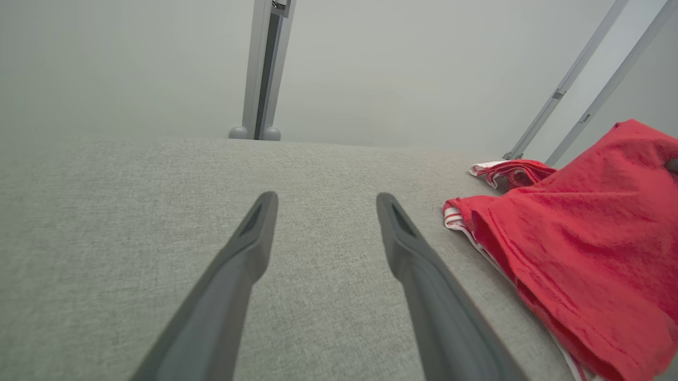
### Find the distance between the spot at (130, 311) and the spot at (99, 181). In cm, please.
11.9 centimetres

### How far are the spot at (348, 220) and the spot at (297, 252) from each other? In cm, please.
5.7 centimetres

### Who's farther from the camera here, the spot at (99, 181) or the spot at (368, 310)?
The spot at (99, 181)

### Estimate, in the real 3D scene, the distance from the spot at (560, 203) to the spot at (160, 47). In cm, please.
58.4 centimetres

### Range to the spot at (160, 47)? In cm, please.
42.3 centimetres

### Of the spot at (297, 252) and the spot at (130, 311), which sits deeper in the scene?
The spot at (297, 252)

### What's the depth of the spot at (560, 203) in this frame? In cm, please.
22.5 centimetres

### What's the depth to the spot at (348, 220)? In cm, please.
22.1 centimetres

